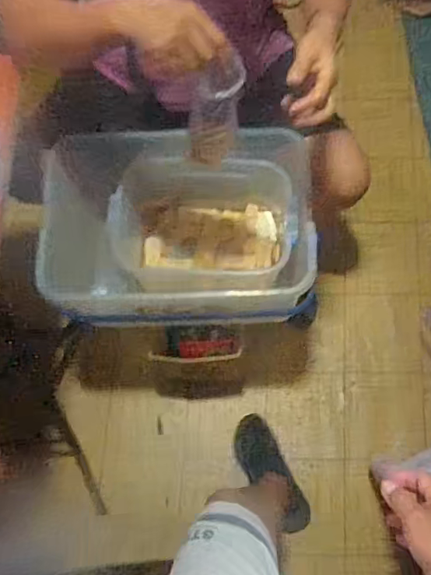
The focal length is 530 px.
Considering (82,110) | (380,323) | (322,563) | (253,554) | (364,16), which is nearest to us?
(253,554)

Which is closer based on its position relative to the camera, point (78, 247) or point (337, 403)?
point (78, 247)

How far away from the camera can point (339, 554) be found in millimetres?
1216

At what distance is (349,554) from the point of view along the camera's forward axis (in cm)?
120.9

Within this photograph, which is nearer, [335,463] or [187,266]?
[187,266]

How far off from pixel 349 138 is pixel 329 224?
1.332 ft

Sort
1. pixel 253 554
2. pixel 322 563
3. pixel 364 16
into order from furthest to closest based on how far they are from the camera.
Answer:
pixel 364 16 → pixel 322 563 → pixel 253 554

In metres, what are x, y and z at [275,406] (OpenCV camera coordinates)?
(0.153, 0.307, 1.334)

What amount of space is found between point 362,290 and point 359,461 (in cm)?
44.5

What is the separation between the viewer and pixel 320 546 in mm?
1230

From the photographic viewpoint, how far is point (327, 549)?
122.5cm

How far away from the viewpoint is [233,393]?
1349 mm

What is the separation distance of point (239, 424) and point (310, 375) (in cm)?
22.5

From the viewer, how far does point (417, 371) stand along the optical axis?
1.333 meters

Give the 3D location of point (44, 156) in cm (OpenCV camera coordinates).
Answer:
(-31.0, -23.8, 99.9)

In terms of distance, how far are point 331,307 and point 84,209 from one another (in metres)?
0.683

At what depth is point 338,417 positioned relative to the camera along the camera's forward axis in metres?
1.309

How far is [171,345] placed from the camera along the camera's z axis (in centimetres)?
126.5

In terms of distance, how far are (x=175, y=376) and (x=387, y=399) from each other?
1.819 ft

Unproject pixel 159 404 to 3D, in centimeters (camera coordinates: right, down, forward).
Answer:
(-14.5, 30.2, 135.4)

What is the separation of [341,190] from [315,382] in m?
0.535

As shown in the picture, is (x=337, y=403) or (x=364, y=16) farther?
(x=364, y=16)

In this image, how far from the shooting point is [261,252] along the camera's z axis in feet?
3.577
